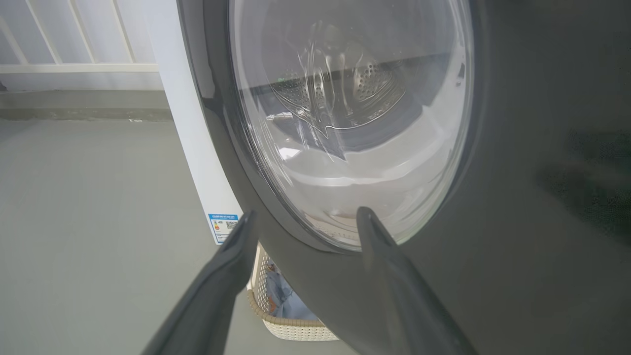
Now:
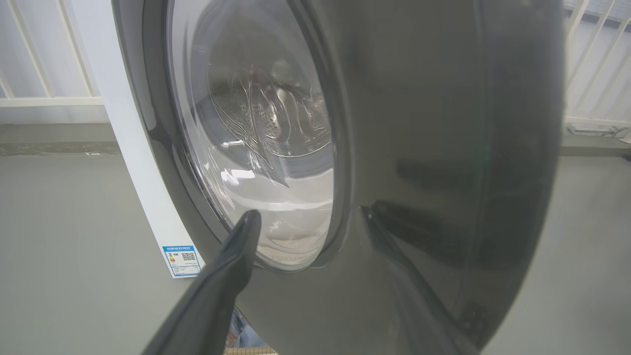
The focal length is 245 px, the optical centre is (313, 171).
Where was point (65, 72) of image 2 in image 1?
[108, 38]
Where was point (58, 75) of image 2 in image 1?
[101, 41]
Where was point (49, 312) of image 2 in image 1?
[103, 268]
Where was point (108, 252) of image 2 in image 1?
[155, 216]
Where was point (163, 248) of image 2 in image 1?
[209, 216]
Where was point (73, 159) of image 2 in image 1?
[118, 125]
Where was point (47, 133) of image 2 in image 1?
[93, 99]
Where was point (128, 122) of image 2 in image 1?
[181, 88]
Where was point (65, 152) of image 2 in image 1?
[110, 117]
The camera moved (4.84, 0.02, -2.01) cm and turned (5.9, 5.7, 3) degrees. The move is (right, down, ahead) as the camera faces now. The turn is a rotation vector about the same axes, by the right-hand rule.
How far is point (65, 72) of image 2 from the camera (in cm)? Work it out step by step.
Same point in image 1: (108, 38)
Lens distortion: too large to triangulate
Depth ≈ 100.3 cm
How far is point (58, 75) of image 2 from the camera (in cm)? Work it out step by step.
Same point in image 1: (101, 41)
Lens distortion: too large to triangulate
Depth ≈ 100.3 cm
